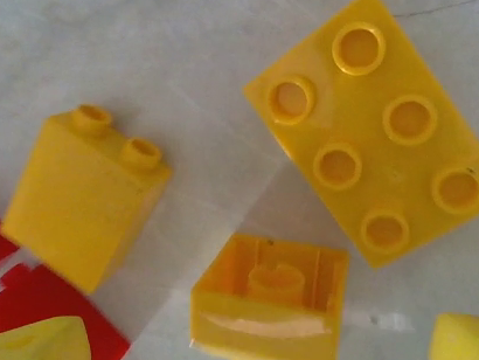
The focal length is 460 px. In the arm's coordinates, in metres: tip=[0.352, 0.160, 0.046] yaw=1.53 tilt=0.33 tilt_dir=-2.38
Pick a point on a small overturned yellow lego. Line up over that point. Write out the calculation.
Small overturned yellow lego: pixel (268, 307)
Spot straight below the gripper: (260, 332)
Error right in the image: about 0.001 m
Error up in the image: about 0.006 m
Image right, in the arm's axes = (cos(yaw), sin(yaw)) = (cos(1.53), sin(1.53)) = (0.041, 0.999)
Image up, in the arm's axes = (-sin(yaw), cos(yaw)) = (-0.999, 0.041)
Move = error right * image right + error up * image up = 0.001 * (0.041, 0.999) + 0.006 * (-0.999, 0.041) = (-0.006, 0.001) m
Target = tip + move = (0.352, 0.160) + (-0.006, 0.001) = (0.346, 0.161) m
Length of the move = sqrt((-0.006)^2 + 0.001^2) = 0.006 m
Lined up before moving (within 0.02 m)? 0.006 < 0.02, so yes
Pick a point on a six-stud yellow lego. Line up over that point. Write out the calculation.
Six-stud yellow lego: pixel (379, 124)
Spot straight below the gripper: (260, 332)
Error right in the image: about 0.021 m
Error up in the image: about 0.043 m
Image right, in the arm's axes = (cos(yaw), sin(yaw)) = (cos(1.53), sin(1.53)) = (0.041, 0.999)
Image up, in the arm's axes = (-sin(yaw), cos(yaw)) = (-0.999, 0.041)
Move = error right * image right + error up * image up = 0.021 * (0.041, 0.999) + 0.043 * (-0.999, 0.041) = (-0.042, 0.023) m
Target = tip + move = (0.352, 0.160) + (-0.042, 0.023) = (0.310, 0.183) m
Length of the move = sqrt((-0.042)^2 + 0.023^2) = 0.048 m
Lined up before moving (within 0.02 m)? 0.048 >= 0.02, so no
